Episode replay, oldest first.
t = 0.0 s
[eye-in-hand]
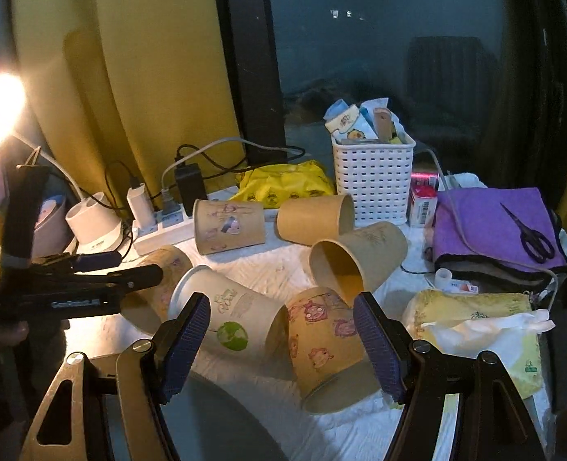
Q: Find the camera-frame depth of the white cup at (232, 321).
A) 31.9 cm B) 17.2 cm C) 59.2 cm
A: B
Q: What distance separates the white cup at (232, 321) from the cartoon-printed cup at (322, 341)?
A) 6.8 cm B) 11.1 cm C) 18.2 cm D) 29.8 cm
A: A
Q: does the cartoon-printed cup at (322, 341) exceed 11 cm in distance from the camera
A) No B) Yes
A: B
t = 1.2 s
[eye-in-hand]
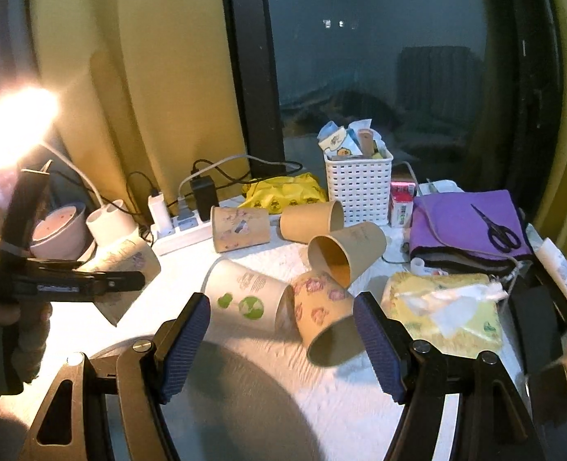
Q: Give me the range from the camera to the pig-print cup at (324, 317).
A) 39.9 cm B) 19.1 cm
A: B
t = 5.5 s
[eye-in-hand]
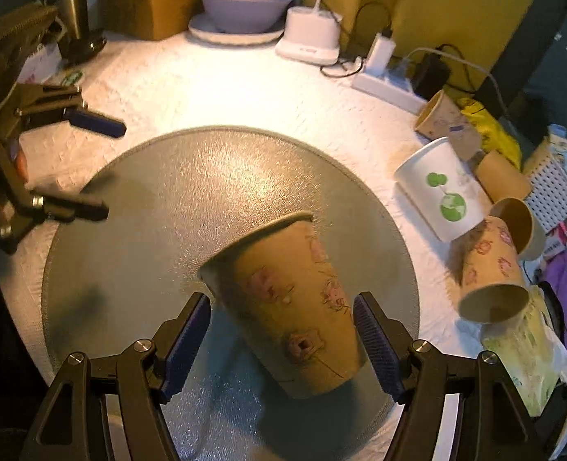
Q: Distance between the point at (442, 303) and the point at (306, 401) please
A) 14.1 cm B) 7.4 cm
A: A
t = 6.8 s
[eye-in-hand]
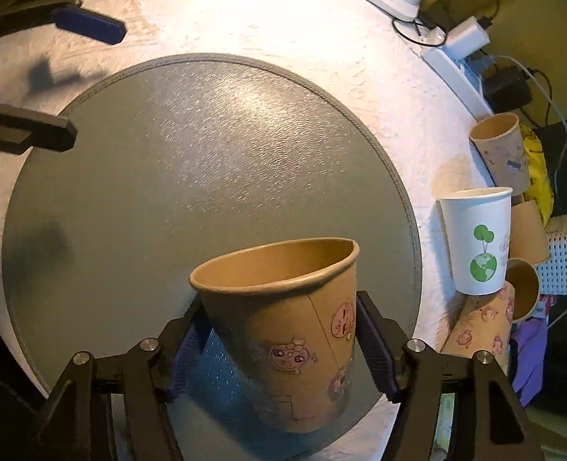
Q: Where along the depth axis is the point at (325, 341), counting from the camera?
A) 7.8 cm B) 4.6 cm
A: A
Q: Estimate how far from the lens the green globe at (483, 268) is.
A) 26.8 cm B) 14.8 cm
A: B
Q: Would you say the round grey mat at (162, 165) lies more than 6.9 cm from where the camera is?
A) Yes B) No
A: A
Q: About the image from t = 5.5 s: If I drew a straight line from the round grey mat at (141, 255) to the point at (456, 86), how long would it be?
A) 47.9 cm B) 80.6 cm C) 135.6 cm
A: A
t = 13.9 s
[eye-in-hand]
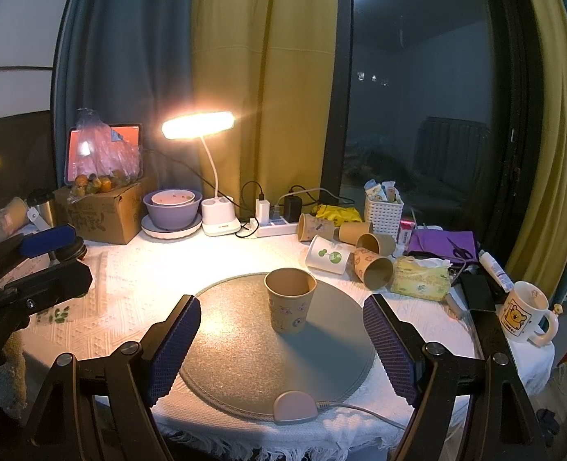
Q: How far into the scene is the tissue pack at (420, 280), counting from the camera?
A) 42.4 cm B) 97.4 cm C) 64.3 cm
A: A
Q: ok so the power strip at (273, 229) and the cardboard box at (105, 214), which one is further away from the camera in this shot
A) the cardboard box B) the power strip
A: B
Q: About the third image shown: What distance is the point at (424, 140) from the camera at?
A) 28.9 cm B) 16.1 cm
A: A
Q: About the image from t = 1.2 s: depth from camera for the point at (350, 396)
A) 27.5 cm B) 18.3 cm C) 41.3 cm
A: B
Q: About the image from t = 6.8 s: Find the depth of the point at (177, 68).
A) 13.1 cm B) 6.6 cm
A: A
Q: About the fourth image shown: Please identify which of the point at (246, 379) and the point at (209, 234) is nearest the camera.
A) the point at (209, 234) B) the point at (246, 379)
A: B
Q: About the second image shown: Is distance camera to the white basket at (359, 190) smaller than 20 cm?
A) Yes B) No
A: B
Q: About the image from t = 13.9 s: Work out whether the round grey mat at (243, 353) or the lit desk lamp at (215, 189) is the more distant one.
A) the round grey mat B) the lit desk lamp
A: B
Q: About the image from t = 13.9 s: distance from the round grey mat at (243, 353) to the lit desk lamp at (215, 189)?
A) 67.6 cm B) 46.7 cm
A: B
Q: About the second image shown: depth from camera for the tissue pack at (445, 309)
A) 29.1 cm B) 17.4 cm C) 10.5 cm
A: B
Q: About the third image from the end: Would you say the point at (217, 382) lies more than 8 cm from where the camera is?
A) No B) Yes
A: B
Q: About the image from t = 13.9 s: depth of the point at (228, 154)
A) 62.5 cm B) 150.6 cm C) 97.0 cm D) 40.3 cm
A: A
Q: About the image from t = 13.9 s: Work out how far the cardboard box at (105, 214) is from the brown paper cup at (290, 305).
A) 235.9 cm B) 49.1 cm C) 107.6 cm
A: B
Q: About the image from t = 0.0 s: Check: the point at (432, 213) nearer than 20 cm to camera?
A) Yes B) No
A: B
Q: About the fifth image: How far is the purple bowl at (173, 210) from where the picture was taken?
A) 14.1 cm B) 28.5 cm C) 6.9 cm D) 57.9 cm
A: D
